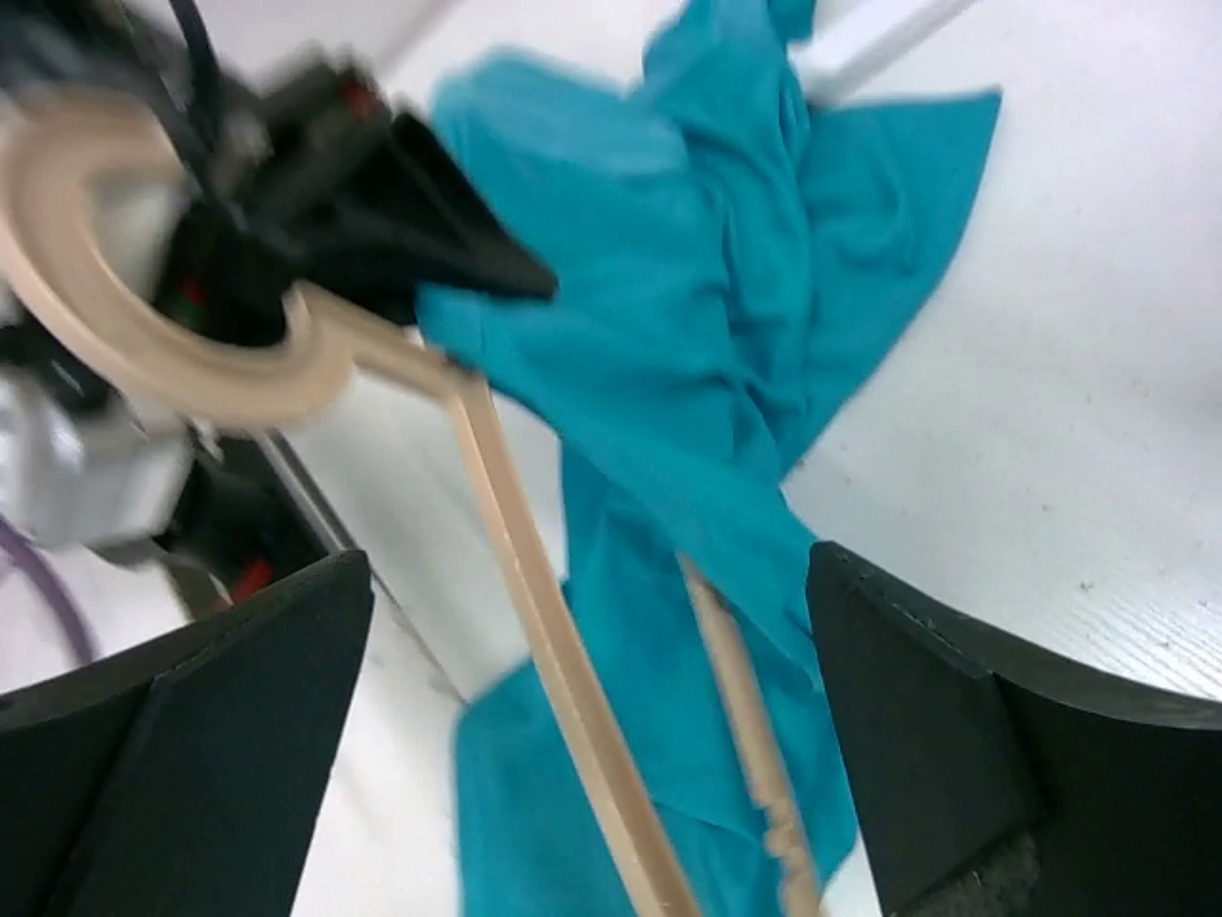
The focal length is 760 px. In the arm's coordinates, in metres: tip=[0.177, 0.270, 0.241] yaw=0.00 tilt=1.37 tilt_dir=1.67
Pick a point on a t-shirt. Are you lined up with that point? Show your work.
T-shirt: at (688, 363)
Going straight down, the gripper lands at: (801, 709)
Gap right in the image ≈ -0.023 m
Gap up in the image ≈ 0.141 m
Image right, in the arm's axes = (cos(yaw), sin(yaw)) = (cos(0.00), sin(0.00)) = (1.000, 0.000)
Image up, in the arm's axes = (-sin(yaw), cos(yaw)) = (0.000, 1.000)
Move = gap right · image right + gap up · image up = -0.023 · (1.000, 0.000) + 0.141 · (0.000, 1.000) = (-0.023, 0.141) m
New position = tip + move = (0.177, 0.270) + (-0.023, 0.141) = (0.154, 0.411) m
Length of the move = √((-0.023)² + 0.141²) = 0.143 m
Lined up (within 0.02 m)? 0.143 ≥ 0.02, so no
